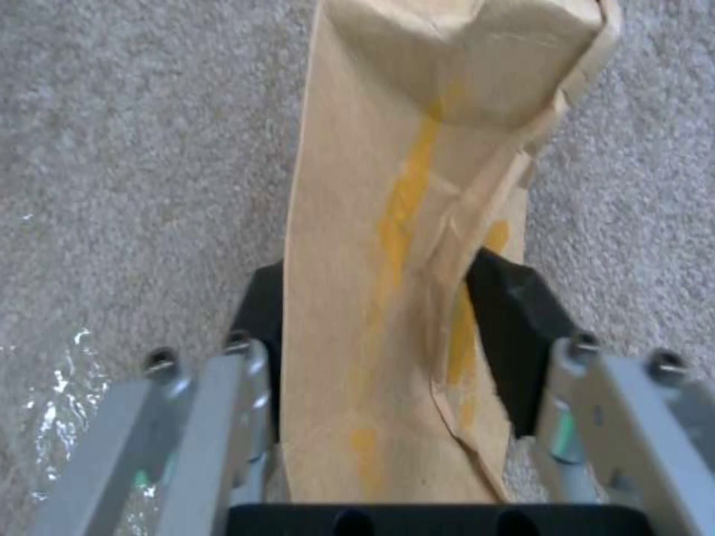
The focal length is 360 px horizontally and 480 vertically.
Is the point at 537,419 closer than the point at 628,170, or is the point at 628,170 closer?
the point at 537,419

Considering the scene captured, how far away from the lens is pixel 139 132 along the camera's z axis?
0.144m

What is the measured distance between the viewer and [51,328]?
137 millimetres

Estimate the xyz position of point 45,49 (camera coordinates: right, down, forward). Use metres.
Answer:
(-0.123, -0.063, 0.142)

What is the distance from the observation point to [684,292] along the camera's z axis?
16.5 cm

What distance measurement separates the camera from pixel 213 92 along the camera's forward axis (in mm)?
147

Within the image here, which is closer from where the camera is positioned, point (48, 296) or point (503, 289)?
point (503, 289)

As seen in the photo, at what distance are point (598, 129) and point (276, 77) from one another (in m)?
0.147

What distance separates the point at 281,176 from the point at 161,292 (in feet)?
0.191

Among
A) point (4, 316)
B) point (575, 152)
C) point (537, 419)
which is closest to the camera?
point (537, 419)

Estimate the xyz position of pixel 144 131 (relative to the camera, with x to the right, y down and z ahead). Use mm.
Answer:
(-86, -40, 144)

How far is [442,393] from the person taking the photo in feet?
0.487

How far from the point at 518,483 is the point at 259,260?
13.0 centimetres

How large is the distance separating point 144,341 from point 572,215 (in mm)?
189

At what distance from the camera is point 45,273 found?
13.8 centimetres

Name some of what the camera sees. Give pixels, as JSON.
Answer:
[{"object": "brown cardboard scrap", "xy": [402, 224]}]

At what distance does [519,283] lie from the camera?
10.2 cm

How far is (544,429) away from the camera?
0.289 feet
